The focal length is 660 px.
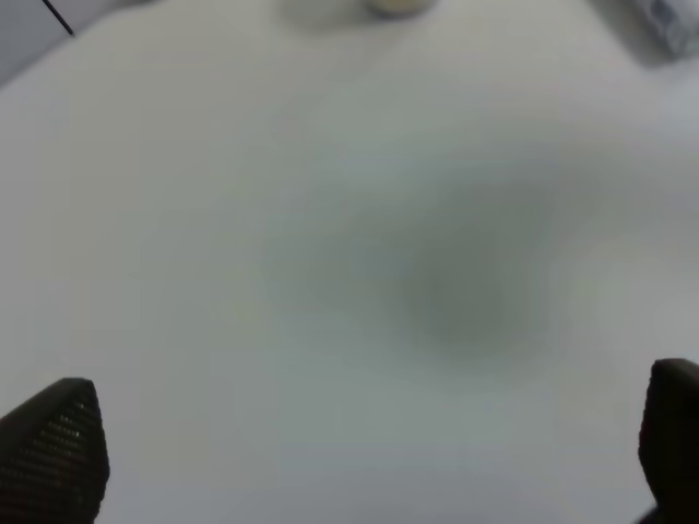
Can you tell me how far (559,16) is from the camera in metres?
0.533

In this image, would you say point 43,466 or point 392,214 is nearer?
point 43,466

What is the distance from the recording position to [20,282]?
19.72 inches

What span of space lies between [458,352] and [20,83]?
431mm

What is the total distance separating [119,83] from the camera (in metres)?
0.560

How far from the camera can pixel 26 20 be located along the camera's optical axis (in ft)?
1.805

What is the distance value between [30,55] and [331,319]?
35.7 centimetres

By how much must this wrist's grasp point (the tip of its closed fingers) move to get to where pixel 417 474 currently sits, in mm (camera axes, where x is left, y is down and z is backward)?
(-37, 105, -301)

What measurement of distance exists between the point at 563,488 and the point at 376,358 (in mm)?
140

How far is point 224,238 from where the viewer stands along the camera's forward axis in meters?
0.496

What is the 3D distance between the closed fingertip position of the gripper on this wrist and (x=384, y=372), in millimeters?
330

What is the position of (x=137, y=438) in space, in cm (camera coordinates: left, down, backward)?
(14.4, 11.7, -44.8)

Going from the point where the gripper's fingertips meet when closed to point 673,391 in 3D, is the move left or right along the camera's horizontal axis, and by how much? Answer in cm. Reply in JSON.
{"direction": "right", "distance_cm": 4.9}

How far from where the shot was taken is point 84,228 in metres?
0.512

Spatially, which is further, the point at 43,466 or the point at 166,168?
the point at 166,168

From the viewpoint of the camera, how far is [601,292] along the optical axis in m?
0.449

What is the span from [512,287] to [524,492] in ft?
0.435

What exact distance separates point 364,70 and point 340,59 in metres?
0.023

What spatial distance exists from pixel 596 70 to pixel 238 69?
0.283 metres

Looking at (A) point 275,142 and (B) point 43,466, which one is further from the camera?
(A) point 275,142

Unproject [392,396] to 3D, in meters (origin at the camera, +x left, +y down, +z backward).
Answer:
(-0.026, 0.088, -0.440)

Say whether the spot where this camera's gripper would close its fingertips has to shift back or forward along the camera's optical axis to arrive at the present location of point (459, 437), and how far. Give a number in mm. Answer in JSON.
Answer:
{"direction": "forward", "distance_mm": 306}

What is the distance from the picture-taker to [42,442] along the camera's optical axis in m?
0.098

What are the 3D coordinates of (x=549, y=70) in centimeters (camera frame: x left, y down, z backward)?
(-15.2, -14.8, -51.7)

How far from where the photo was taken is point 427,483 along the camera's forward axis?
1.371ft
